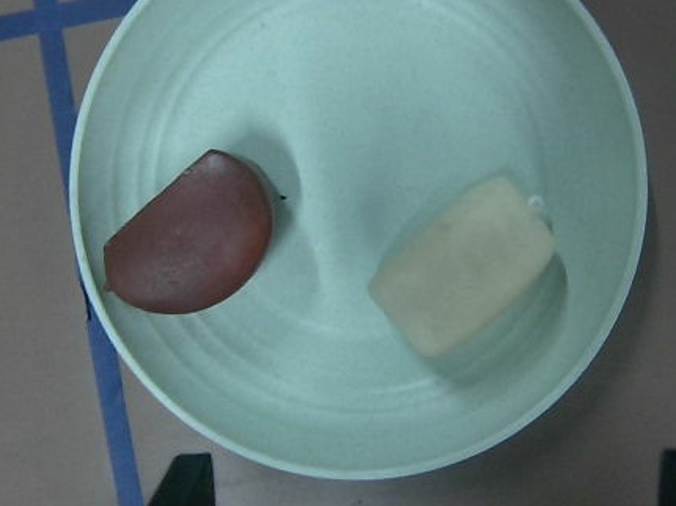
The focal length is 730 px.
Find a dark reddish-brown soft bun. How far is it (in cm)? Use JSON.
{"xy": [194, 244], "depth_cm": 24.0}
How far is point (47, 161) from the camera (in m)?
0.283
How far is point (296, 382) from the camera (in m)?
0.271
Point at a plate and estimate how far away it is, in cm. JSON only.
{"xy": [376, 49], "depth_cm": 26.9}
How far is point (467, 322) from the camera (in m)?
0.235
